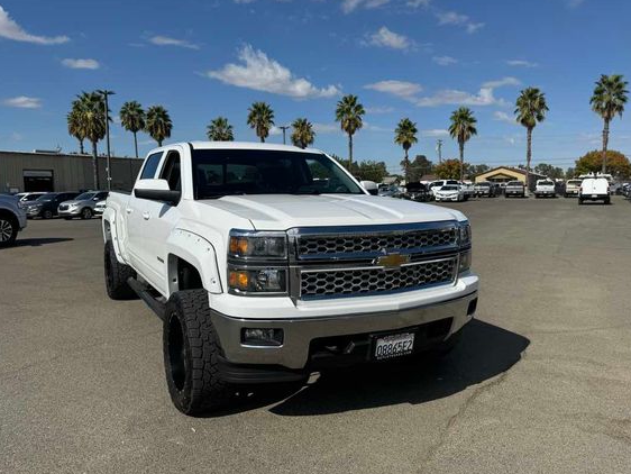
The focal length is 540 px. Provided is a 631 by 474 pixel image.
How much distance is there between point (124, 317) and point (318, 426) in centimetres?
356

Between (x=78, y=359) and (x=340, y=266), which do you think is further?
(x=78, y=359)

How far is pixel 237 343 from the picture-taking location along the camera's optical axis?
3.17m

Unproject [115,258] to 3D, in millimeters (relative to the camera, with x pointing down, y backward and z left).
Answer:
(275, -6766, 2516)

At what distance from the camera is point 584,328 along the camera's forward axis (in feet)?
18.7

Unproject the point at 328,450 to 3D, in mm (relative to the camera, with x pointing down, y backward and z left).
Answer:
(1263, -3173, -76)

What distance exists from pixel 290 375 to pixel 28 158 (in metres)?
50.6

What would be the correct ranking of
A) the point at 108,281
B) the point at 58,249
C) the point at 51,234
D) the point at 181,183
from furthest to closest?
1. the point at 51,234
2. the point at 58,249
3. the point at 108,281
4. the point at 181,183

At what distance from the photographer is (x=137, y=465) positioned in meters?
3.03

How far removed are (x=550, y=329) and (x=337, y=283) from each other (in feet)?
11.2

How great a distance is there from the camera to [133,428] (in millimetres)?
3474

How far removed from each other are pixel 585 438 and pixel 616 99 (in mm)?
59872

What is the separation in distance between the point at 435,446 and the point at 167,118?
57954 millimetres

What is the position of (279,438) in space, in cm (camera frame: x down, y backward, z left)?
(125, -333, 23)

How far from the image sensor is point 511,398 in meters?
3.90

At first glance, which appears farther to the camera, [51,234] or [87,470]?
[51,234]

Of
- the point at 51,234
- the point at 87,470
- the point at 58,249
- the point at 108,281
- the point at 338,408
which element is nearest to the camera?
the point at 87,470

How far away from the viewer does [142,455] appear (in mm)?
3143

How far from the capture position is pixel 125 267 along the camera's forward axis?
21.7ft

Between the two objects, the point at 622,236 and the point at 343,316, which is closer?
the point at 343,316

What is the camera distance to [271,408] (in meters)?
3.75

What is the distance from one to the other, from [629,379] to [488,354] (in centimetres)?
110

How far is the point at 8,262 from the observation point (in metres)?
11.0
